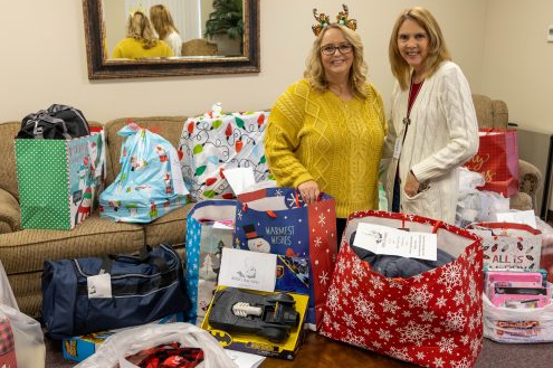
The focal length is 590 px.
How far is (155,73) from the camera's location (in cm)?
366

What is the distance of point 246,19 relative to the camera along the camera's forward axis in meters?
3.80

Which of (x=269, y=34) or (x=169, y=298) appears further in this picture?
(x=269, y=34)

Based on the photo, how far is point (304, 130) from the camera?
6.69 ft

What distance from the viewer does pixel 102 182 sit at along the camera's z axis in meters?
3.27

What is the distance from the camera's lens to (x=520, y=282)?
8.91 feet

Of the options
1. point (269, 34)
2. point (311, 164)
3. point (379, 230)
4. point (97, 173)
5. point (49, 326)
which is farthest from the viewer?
point (269, 34)

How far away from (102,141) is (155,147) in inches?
12.8

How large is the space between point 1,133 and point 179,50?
3.70ft

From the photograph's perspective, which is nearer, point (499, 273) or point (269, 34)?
point (499, 273)

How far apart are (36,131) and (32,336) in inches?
52.4

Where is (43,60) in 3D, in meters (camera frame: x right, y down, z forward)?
(-1.34, -0.71, 3.44)

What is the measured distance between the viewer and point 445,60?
82.8 inches

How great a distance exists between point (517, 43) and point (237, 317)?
12.1ft

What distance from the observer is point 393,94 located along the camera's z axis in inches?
89.8

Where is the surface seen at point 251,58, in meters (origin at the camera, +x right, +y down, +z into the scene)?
(-0.16, -0.83, 3.89)

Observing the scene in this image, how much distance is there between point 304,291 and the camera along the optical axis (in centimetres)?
159

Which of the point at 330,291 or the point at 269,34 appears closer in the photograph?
the point at 330,291

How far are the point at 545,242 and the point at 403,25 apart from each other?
5.36 ft

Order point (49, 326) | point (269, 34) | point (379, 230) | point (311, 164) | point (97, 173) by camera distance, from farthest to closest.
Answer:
point (269, 34), point (97, 173), point (49, 326), point (311, 164), point (379, 230)

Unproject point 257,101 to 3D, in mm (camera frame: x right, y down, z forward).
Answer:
(-127, -563, 4019)

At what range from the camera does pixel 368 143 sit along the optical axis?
2058mm

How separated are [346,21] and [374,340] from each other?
3.64ft
